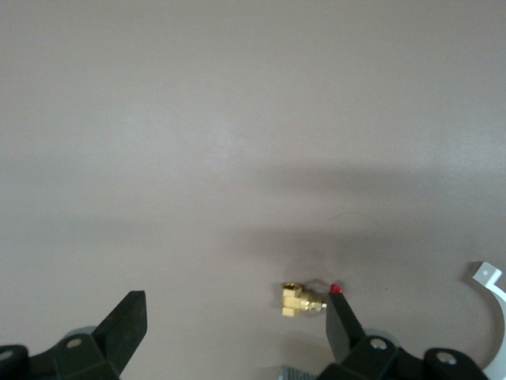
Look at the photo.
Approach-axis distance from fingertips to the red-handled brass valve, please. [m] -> Roughly 0.202 m
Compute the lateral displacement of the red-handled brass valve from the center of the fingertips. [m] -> Right: 0.065 m
